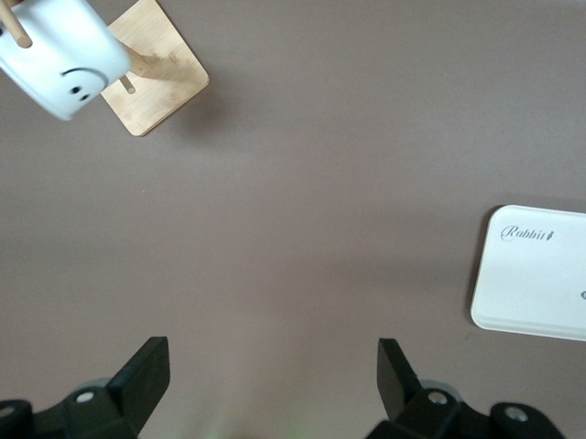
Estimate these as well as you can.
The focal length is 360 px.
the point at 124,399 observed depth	11.5 cm
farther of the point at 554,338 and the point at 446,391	The point at 554,338
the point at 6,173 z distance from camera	60.7 cm
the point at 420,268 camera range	61.3 cm
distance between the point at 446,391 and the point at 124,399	10.2 cm
